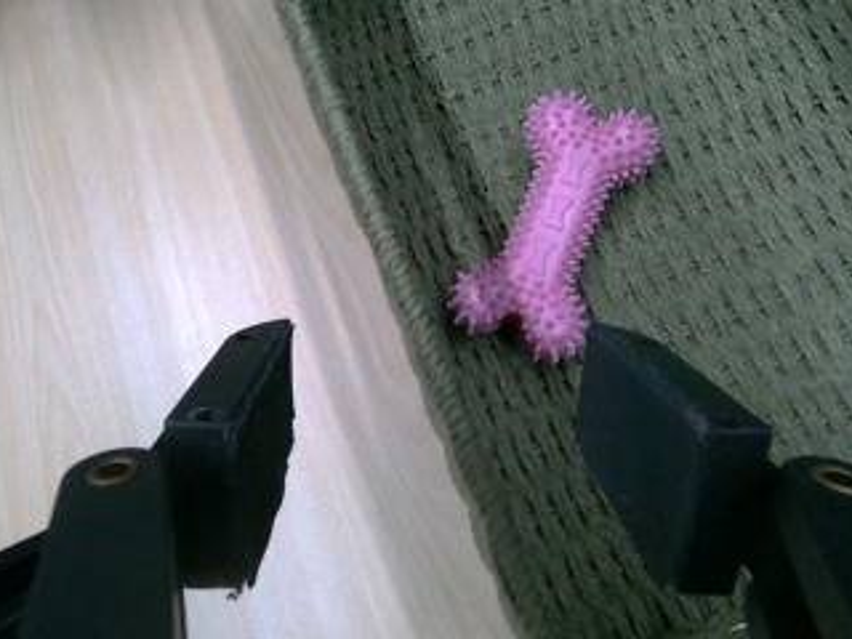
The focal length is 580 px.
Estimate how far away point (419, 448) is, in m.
0.26
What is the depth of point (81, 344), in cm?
29.4
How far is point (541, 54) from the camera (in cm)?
29.1
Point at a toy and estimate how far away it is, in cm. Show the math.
Position in the image: (555, 240)
Opposite edges: (517, 320), (596, 114)
Size in the image = sqrt((596 - 517)^2 + (320 - 114)^2) = 221 px
True size ≈ 9.8 cm
Distance = focal length * true size / size in the image = 580 * 9.8 / 221 = 25.7 cm
